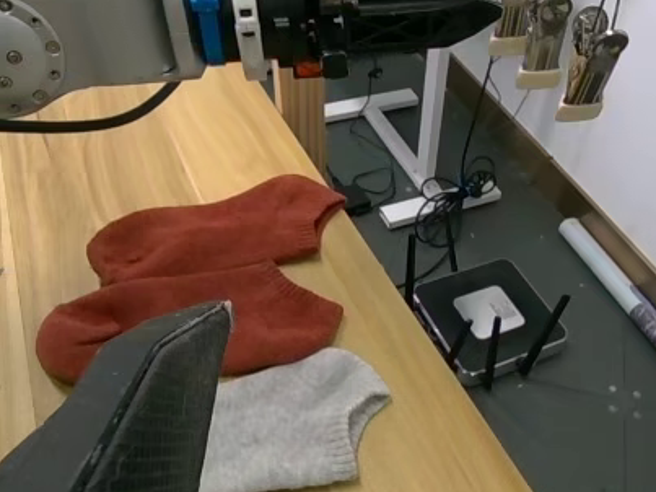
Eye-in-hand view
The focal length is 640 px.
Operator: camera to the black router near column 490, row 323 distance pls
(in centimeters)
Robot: 117.1cm.
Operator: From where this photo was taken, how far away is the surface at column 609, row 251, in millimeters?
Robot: 1315mm.
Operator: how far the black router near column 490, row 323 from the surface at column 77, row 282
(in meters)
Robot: 0.842m.
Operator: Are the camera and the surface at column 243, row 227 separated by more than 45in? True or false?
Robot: False.
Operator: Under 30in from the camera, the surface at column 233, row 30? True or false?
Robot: True.
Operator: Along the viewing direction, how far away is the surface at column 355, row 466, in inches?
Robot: 14.7in.
